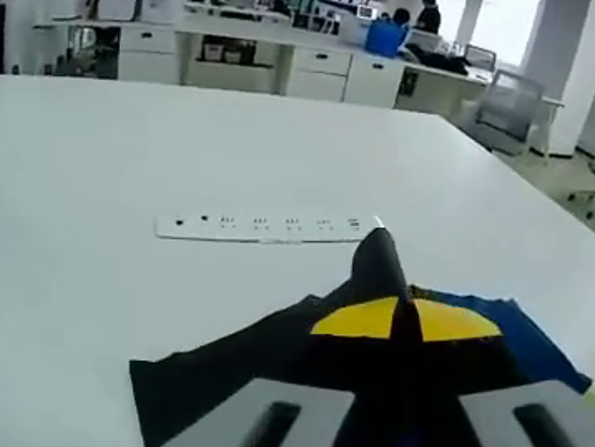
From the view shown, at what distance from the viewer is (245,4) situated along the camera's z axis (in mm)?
4240

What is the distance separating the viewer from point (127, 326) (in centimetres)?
28.8

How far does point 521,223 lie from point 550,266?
4.81 inches

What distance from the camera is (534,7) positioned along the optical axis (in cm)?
360.6

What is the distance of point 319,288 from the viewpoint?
0.368 meters

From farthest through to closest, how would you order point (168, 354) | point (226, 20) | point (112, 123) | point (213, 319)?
1. point (226, 20)
2. point (112, 123)
3. point (213, 319)
4. point (168, 354)

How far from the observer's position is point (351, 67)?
208.1 cm

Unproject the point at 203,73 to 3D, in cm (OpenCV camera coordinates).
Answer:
(-113.9, -158.3, 363.0)

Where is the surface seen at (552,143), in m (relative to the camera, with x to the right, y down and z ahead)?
(3.012, -0.876, 3.318)

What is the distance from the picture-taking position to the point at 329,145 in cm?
68.8

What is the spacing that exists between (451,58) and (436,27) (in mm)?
1942

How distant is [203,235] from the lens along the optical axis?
1.349 feet

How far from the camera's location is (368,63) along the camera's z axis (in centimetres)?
209.1

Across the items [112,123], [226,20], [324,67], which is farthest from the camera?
[226,20]

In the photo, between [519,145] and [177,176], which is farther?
[519,145]

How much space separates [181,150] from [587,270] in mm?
695

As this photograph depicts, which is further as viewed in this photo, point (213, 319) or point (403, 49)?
point (403, 49)

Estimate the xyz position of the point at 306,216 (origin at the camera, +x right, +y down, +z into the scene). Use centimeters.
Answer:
(1.2, -0.9, 47.2)

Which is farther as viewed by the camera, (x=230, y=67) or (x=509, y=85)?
(x=230, y=67)

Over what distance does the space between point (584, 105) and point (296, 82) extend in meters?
3.668

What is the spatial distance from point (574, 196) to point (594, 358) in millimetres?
2979

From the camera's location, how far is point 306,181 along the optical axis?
0.553 metres

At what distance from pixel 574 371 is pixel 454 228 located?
287 mm
